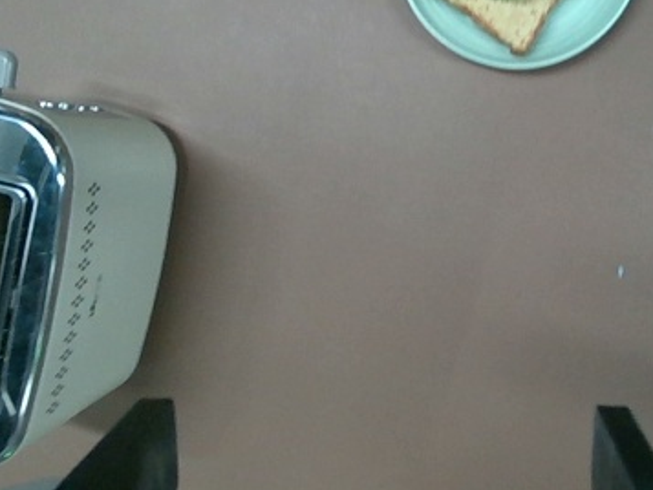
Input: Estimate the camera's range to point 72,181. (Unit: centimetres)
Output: 49.1 centimetres.
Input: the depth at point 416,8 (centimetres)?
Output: 56.4 centimetres.
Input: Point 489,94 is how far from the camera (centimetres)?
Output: 57.8 centimetres.
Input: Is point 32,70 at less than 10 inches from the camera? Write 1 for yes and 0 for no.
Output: 0
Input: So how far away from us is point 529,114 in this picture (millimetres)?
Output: 572 millimetres.
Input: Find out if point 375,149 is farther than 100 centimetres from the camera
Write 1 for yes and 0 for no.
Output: 0
